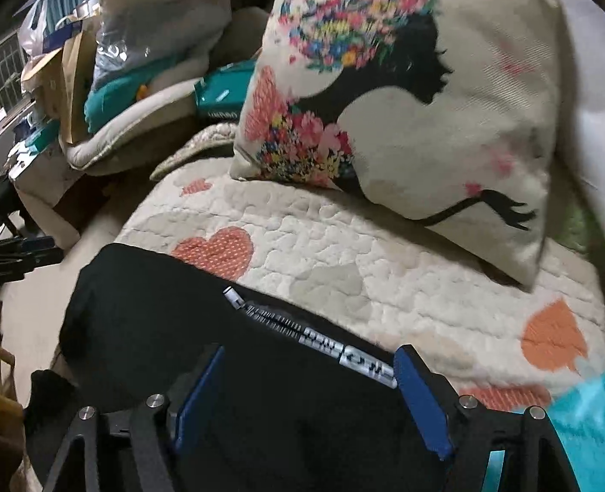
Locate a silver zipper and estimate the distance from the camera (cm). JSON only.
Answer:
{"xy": [306, 337], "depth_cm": 18.3}

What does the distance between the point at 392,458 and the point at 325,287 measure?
150 mm

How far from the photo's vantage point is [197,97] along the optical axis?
0.38 metres

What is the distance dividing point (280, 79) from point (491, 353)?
12.46 inches

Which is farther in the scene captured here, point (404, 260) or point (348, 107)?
point (404, 260)

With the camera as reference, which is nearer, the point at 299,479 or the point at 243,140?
the point at 299,479

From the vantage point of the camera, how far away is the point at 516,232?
0.577 feet

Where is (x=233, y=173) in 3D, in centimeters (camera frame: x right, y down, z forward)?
(-9.4, -9.9, 34.1)

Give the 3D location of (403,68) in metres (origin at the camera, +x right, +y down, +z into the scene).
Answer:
(0.081, -0.151, 0.172)

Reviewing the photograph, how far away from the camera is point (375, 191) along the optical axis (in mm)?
232

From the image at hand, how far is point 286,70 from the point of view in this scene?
0.743 ft

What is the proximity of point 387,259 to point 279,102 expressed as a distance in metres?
0.19

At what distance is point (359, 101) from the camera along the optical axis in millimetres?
199

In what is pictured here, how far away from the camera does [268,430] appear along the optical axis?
13.9 cm

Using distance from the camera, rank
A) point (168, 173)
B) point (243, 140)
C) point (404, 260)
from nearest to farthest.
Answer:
point (404, 260)
point (243, 140)
point (168, 173)

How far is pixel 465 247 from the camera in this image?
213 millimetres

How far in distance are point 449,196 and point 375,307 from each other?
113mm

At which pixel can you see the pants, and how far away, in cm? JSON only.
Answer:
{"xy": [152, 307], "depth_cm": 20.8}

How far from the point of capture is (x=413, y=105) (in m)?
0.18
